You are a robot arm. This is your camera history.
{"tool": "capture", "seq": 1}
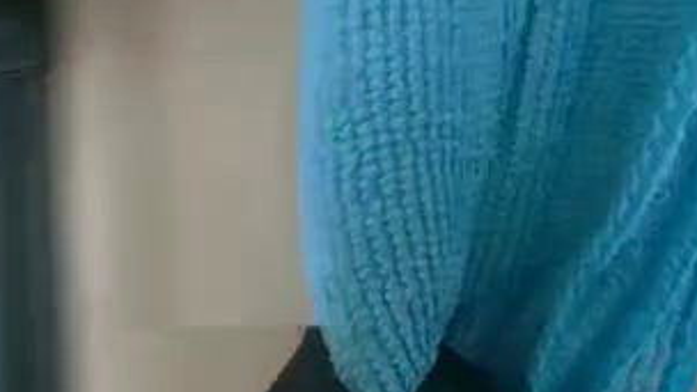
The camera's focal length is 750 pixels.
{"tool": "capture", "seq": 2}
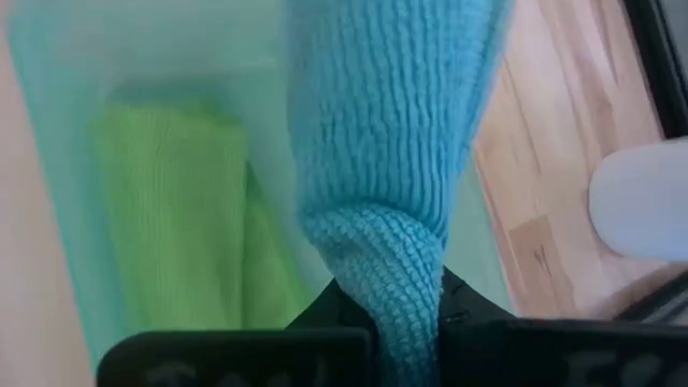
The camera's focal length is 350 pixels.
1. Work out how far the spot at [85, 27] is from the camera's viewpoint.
Maybe 19.1 centimetres.
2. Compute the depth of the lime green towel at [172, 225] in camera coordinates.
Looks like 16.9 centimetres.
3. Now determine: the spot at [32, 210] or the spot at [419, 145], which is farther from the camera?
The spot at [32, 210] sits farther back.
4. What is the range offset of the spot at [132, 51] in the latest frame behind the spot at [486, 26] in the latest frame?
Something like 12.0 centimetres.
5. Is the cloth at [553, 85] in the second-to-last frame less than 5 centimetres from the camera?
no
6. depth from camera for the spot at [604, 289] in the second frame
Depth: 29.7 centimetres.
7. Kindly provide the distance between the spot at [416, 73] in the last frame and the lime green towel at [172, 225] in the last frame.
They're about 14.4 centimetres apart.
